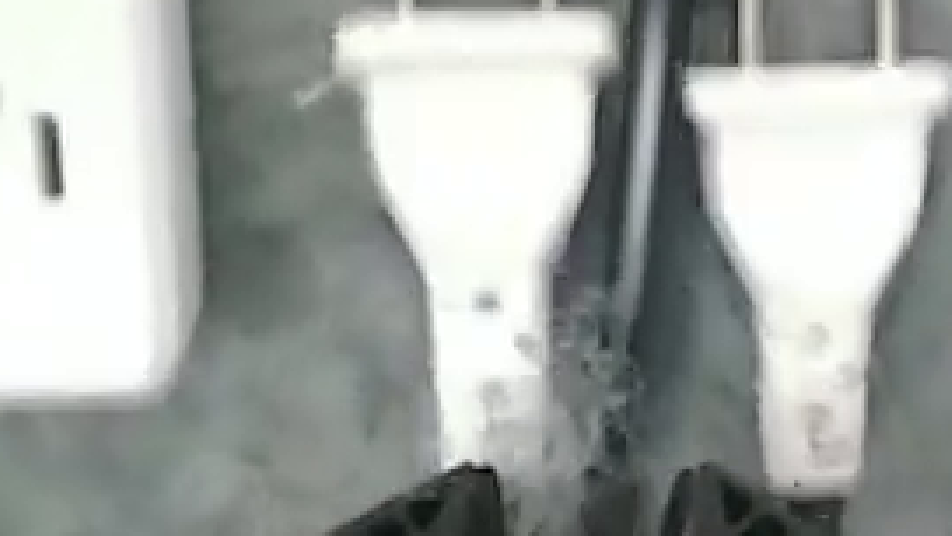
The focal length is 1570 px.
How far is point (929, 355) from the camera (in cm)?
15.2
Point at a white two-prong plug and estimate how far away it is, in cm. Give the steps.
Position in the image: (817, 148)
Edge pixels: (706, 165), (917, 216)
Size in pixels = sqrt((917 - 706)^2 + (216 - 165)^2) = 217 px
Actual size: about 2.0 cm
Distance from the camera = focal length * actual size / size in pixels = 1570 * 2.0 / 217 = 14.5 cm
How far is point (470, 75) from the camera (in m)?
0.133
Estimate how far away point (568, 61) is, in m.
0.133
